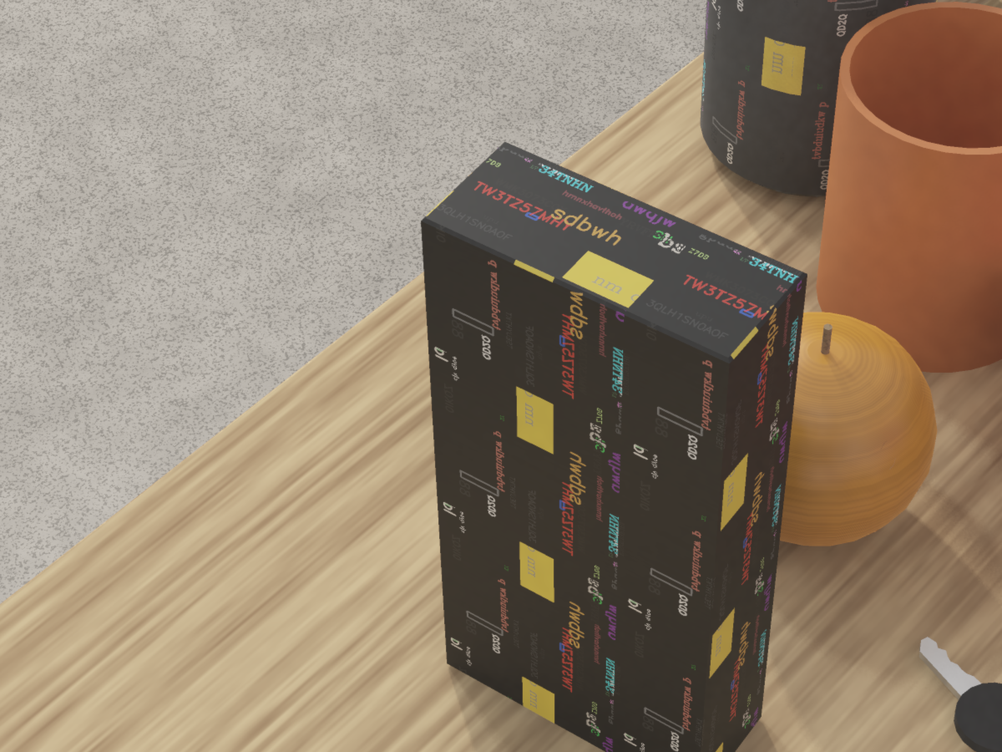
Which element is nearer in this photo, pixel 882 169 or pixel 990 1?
pixel 882 169

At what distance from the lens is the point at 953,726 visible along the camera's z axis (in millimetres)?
665

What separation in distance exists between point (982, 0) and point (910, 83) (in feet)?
0.491

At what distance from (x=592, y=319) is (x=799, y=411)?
0.145 m

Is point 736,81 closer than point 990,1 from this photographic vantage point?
Yes

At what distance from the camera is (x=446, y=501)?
0.628 metres

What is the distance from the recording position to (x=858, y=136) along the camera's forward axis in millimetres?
716

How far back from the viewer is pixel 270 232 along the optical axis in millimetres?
2136

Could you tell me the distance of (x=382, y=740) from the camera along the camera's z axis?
0.665m

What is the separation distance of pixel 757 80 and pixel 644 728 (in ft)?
0.830

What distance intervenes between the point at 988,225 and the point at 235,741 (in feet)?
0.912

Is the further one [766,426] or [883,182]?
[883,182]

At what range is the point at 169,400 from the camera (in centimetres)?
198.9

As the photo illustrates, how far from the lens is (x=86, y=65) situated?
231.4cm

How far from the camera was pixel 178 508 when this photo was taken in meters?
0.728

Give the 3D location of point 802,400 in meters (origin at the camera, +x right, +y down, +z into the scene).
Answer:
(0.087, 0.007, 0.669)

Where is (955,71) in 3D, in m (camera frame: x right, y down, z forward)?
(0.150, -0.100, 0.764)

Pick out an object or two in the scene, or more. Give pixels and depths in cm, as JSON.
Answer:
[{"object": "box", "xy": [607, 454], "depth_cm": 57.0}]
